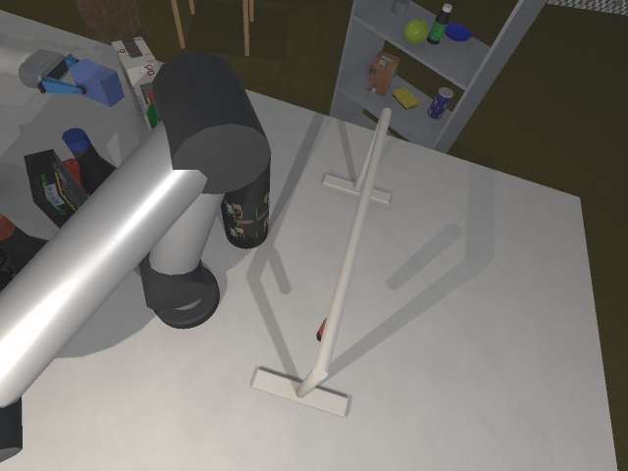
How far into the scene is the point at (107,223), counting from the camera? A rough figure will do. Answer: 27 cm
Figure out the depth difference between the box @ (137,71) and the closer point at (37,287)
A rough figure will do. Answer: 42 cm
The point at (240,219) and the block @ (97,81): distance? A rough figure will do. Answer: 40 cm
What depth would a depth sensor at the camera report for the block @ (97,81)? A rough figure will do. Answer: 66 cm
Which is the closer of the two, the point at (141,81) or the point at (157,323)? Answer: the point at (157,323)
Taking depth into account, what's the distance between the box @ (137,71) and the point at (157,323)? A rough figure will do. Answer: 50 cm
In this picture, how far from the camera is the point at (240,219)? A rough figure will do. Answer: 60 cm
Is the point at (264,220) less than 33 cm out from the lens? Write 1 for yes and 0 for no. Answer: 0
